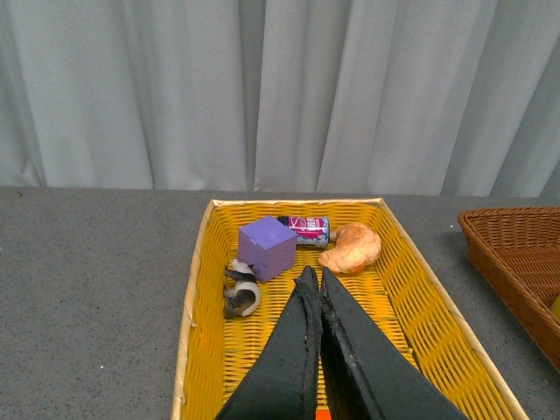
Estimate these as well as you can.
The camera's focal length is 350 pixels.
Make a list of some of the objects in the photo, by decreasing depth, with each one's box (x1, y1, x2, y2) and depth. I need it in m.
1. brown wicker basket: [458, 206, 560, 372], 0.563 m
2. yellow plastic crate: [172, 199, 528, 420], 0.453 m
3. purple cube: [238, 216, 298, 283], 0.445 m

